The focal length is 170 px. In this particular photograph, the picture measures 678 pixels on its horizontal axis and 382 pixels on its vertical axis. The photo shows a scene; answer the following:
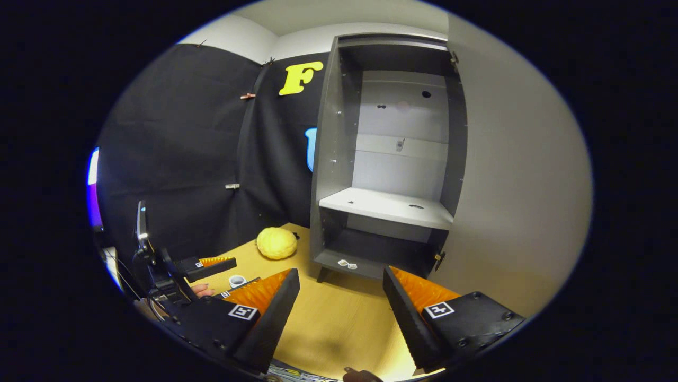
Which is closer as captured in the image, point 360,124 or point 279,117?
point 360,124

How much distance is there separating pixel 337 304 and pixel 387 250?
25.5cm

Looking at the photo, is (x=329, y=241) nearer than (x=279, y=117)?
Yes

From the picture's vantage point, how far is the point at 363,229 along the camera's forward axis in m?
0.632

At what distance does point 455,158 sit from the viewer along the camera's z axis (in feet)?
1.251

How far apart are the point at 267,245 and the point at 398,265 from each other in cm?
44.8

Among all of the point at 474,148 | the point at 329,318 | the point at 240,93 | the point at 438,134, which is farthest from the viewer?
the point at 240,93

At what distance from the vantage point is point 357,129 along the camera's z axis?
1.869 feet

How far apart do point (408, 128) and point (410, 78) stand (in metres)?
0.269

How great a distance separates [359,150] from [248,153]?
689mm

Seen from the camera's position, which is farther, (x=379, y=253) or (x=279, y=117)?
(x=279, y=117)

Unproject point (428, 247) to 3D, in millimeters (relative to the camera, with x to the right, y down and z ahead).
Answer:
(303, 204, 500)

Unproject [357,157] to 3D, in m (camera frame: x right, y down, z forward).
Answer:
(0.062, -0.152, 0.587)

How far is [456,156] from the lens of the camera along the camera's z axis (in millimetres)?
373

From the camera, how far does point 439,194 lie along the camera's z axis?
1.650 feet

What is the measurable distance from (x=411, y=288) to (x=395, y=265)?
15.25 inches

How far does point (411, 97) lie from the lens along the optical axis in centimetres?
49.4

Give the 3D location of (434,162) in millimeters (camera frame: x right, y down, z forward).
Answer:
(315, -125, 496)

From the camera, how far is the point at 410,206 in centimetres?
41.9

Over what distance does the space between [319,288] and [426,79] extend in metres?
0.933

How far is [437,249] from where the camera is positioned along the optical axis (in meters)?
0.369

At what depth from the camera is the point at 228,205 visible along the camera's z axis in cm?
85.9

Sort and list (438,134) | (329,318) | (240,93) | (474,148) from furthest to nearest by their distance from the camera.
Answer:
1. (240,93)
2. (438,134)
3. (329,318)
4. (474,148)
